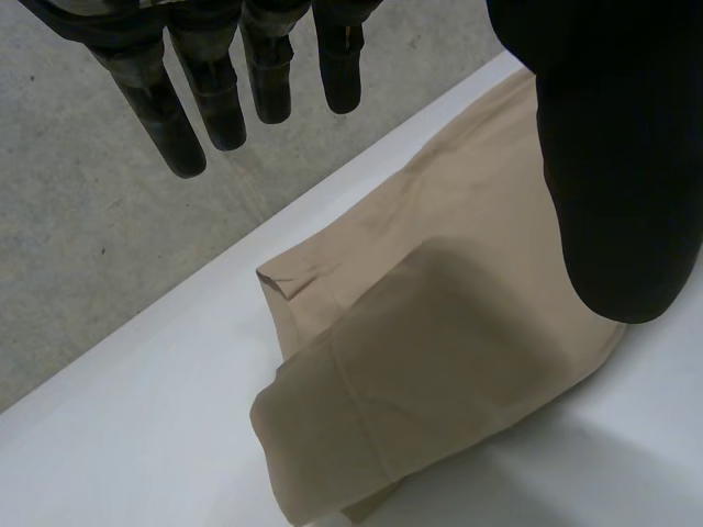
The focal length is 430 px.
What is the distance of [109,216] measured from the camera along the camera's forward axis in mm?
594

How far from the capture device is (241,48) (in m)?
0.638

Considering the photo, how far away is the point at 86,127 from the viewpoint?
0.567 metres

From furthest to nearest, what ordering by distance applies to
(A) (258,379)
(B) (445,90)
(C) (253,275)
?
(B) (445,90)
(C) (253,275)
(A) (258,379)

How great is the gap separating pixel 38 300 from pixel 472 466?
0.587 m

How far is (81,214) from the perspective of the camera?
1.896 ft

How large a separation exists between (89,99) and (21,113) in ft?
0.258

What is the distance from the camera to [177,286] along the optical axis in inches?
25.38

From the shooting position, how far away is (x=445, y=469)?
0.861ft

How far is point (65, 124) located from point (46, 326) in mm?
270

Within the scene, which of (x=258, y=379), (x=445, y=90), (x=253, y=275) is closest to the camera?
(x=258, y=379)

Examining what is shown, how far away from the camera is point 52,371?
58.6 cm

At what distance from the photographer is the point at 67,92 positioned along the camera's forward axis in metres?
0.552

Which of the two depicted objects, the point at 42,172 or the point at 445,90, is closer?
the point at 42,172

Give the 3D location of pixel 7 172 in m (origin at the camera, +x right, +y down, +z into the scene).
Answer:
(-0.433, -0.118, 0.535)

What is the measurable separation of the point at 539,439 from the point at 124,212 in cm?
58.2

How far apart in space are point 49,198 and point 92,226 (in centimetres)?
6.0

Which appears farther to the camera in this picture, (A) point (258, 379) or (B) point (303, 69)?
(B) point (303, 69)

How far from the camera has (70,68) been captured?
54.9 centimetres

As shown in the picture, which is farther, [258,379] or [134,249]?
[134,249]

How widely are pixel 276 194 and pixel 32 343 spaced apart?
1.301 feet

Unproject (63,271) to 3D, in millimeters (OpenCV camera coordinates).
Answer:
(-391, 6, 577)

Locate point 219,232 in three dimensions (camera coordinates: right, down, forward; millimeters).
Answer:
(-206, -54, 664)
